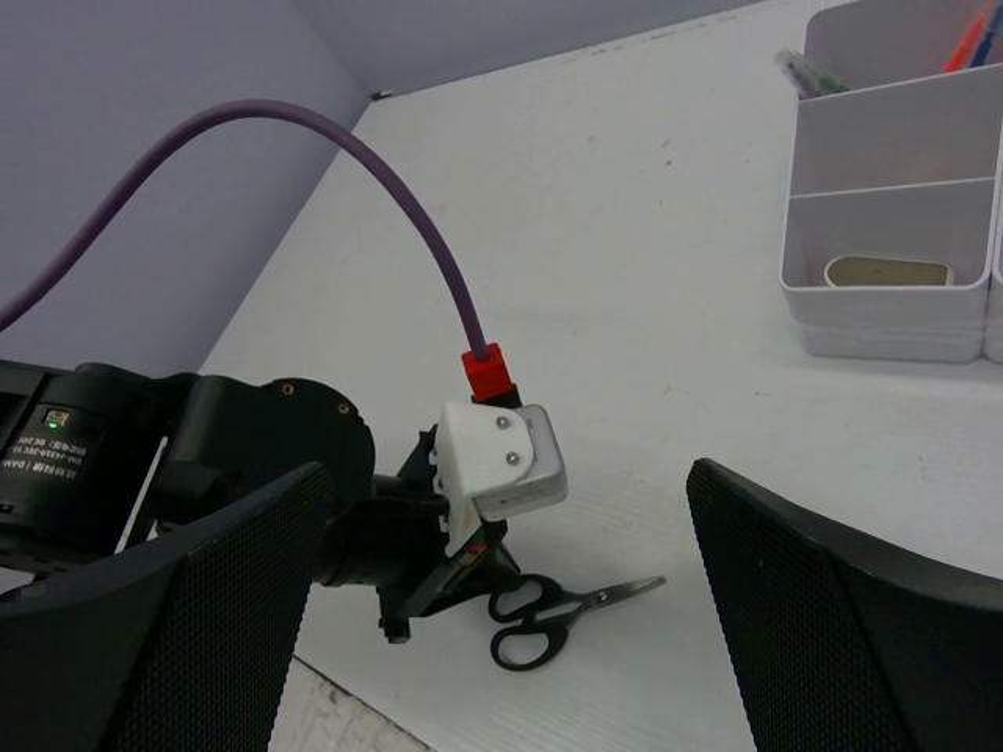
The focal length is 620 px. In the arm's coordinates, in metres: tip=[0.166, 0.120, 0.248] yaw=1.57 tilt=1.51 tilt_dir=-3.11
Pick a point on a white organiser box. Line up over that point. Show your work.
White organiser box: at (928, 137)
Going straight down, the gripper lands at: (750, 651)
Error right in the picture ≈ 0.164 m
Error up in the picture ≈ 0.226 m
Picture right, in the arm's axes = (cos(yaw), sin(yaw)) = (cos(1.57), sin(1.57)) = (0.001, 1.000)
Picture up, in the arm's axes = (-sin(yaw), cos(yaw)) = (-1.000, 0.001)
Move = error right × picture right + error up × picture up = 0.164 × (0.001, 1.000) + 0.226 × (-1.000, 0.001) = (-0.226, 0.164) m
Target = tip + move = (0.166, 0.120) + (-0.226, 0.164) = (-0.060, 0.284) m
Length of the move = √((-0.226)² + 0.164²) = 0.279 m
Lined up to begin with (within 0.02 m)? 0.279 ≥ 0.02, so no
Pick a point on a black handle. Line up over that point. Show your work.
Black handle: at (555, 633)
Going straight down, the gripper lands at: (750, 651)
Error right in the picture ≈ -0.110 m
Error up in the picture ≈ 0.022 m
Picture right, in the arm's axes = (cos(yaw), sin(yaw)) = (cos(1.57), sin(1.57)) = (0.001, 1.000)
Picture up, in the arm's axes = (-sin(yaw), cos(yaw)) = (-1.000, 0.001)
Move = error right × picture right + error up × picture up = -0.110 × (0.001, 1.000) + 0.022 × (-1.000, 0.001) = (-0.022, -0.110) m
Target = tip + move = (0.166, 0.120) + (-0.022, -0.110) = (0.144, 0.010) m
Length of the move = √((-0.022)² + (-0.110)²) = 0.112 m
Lined up to begin with (within 0.02 m)? 0.112 ≥ 0.02, so no
